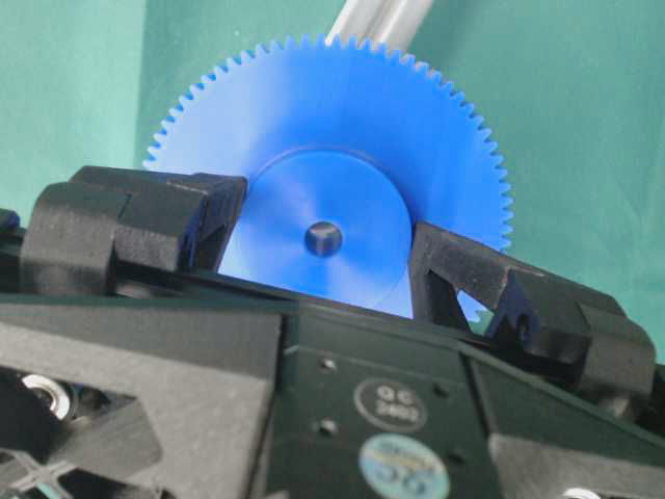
**How much more depth does the spot at pixel [634, 113] have than the spot at pixel [312, 134] (inches)? Return JSON.**
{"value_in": 4.1}

**Estimate the distance that separates the spot at pixel [86, 186] and the blue gear seen at [343, 136]. (Unit: inches) Return JSON.**
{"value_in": 3.0}

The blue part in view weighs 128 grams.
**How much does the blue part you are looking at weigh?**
128 grams

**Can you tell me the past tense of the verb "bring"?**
The past tense of "bring" is "brought".

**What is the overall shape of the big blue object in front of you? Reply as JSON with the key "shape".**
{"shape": "round"}

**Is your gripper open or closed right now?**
My gripper is open, with its fingers apart.

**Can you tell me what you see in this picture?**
I see a large blue gear with a hole in its center on a green surface, with my black gripper in front of it and a silver metal piece at the top.

**For the blue gear seen at [343, 136] and the spot at pixel [86, 186], whose distance to the camera is larger? Return JSON.**
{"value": "blue gear seen at [343, 136]"}

**Is the spot at pixel [89, 41] in excess of 6 in from the lens? Return JSON.**
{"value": true}

